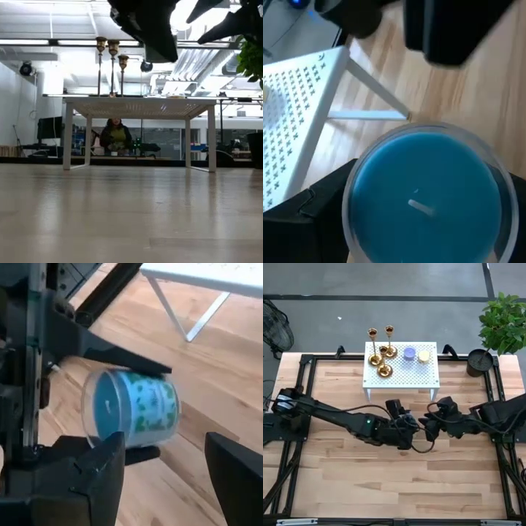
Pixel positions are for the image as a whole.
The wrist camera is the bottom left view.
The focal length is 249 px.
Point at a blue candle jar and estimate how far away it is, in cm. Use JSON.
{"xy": [130, 405], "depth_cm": 13.1}
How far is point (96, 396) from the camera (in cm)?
15.1
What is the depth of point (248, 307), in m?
0.41
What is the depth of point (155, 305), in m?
0.53
